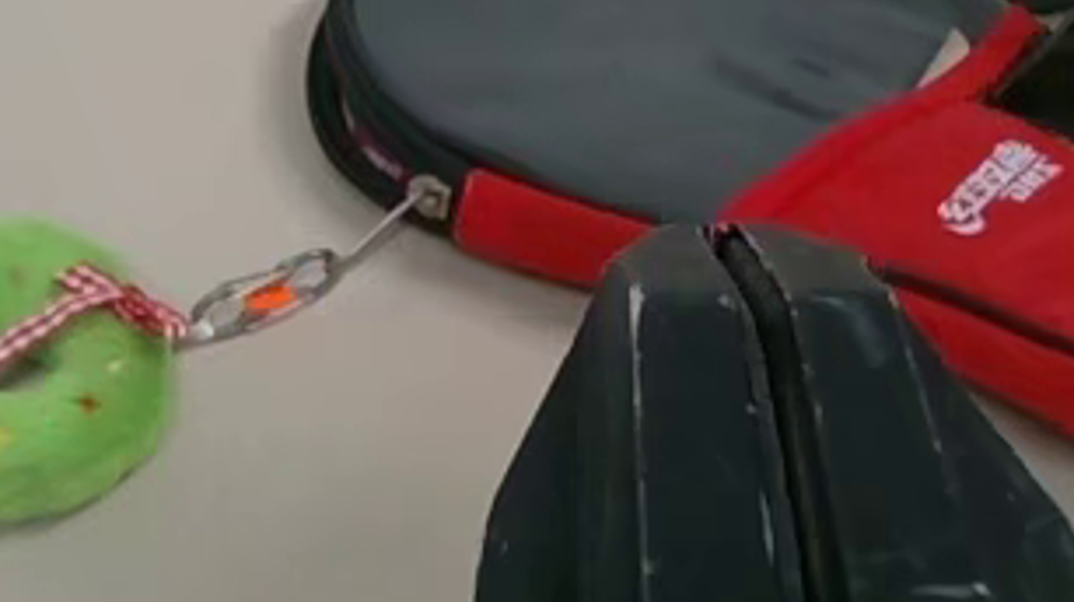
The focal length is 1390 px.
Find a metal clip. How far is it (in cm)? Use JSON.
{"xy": [236, 306], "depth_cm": 29.8}
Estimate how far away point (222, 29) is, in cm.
38.6
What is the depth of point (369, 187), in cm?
32.4
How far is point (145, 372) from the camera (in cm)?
27.3
